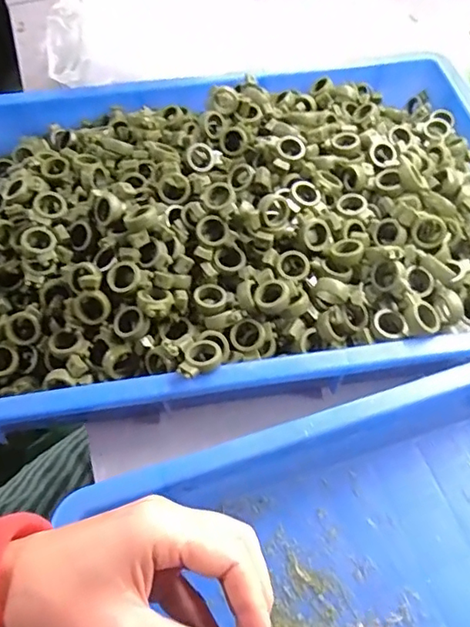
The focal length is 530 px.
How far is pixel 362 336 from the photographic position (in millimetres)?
417

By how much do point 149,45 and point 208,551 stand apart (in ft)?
1.941

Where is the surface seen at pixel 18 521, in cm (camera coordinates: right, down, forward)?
(-11.0, 10.5, 27.1)

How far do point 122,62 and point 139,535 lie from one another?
0.577 meters

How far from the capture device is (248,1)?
776 mm

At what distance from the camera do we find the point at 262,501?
15.95 inches

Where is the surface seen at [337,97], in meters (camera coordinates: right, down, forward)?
(0.110, -0.233, 0.554)

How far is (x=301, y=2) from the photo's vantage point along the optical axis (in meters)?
0.814

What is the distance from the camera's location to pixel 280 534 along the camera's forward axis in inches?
15.39

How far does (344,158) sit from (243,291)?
0.550 feet

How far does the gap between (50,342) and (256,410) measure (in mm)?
180

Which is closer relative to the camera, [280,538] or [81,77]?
[280,538]

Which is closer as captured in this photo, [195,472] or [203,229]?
[195,472]

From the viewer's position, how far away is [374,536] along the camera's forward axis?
0.394m

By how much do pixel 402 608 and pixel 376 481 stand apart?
3.35 inches

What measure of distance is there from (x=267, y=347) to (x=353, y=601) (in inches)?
7.22

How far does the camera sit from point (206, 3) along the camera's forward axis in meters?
0.613

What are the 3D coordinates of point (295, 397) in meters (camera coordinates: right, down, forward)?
(0.052, 0.071, 0.457)

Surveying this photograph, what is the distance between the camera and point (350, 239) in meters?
0.433

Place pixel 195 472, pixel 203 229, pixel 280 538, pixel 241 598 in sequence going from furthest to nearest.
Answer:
pixel 203 229, pixel 280 538, pixel 195 472, pixel 241 598

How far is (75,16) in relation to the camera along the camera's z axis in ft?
1.925

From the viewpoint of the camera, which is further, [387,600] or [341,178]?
[341,178]

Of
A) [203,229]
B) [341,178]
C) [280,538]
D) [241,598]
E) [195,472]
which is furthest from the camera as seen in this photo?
[341,178]
